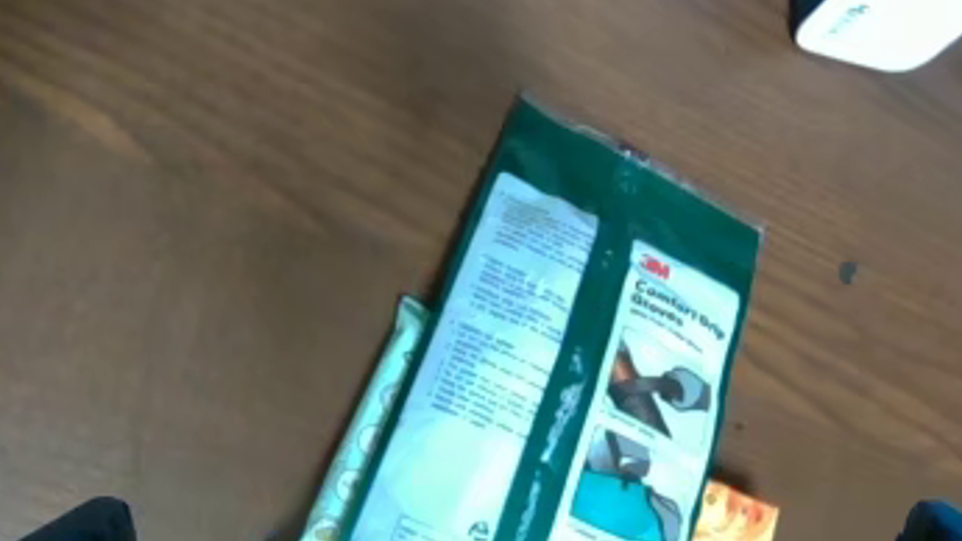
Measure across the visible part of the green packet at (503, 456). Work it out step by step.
Real span ≈ 12.9 cm
Edges: (397, 413), (689, 532)
Span in the image = √((689 − 397)² + (532 − 413)²) = 315 px
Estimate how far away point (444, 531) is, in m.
0.331
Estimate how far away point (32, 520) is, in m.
0.322
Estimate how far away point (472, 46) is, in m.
0.436
